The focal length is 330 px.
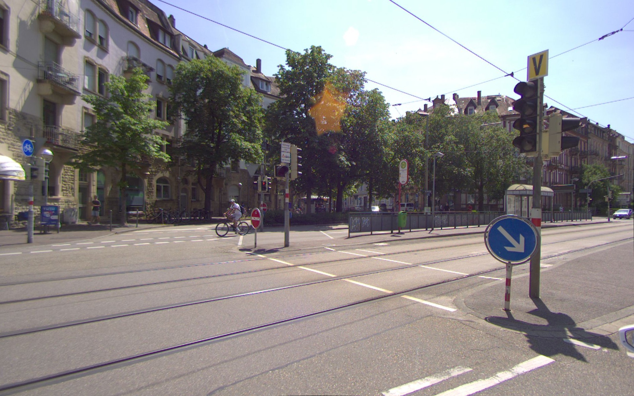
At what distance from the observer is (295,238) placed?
1316 cm

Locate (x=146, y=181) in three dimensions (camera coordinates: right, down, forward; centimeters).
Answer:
(-1517, -162, 2850)

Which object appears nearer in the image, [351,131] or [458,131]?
[351,131]

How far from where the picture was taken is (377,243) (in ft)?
39.0

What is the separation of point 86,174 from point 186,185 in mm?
11185

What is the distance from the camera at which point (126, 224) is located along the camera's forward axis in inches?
766

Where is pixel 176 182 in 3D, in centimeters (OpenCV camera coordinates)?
(-1405, -167, 3200)

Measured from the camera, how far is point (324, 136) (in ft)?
77.0

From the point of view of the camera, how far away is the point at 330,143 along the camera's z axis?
23.4 m

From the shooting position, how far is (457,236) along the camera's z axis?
14.5m

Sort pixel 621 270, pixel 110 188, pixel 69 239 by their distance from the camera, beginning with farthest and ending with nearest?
pixel 110 188, pixel 69 239, pixel 621 270

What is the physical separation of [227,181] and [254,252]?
101ft

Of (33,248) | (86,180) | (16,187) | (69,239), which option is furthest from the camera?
(86,180)

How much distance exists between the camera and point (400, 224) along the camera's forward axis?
16375mm

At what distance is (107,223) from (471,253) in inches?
785

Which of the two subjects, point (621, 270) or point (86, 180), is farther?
point (86, 180)

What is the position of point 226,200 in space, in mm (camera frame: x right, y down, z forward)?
(-11058, -21, 38753)

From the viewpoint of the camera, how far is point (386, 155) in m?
26.5

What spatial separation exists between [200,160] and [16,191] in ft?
50.7

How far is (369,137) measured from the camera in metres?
27.5

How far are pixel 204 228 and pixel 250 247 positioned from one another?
9.19 m

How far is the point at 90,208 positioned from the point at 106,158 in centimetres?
375
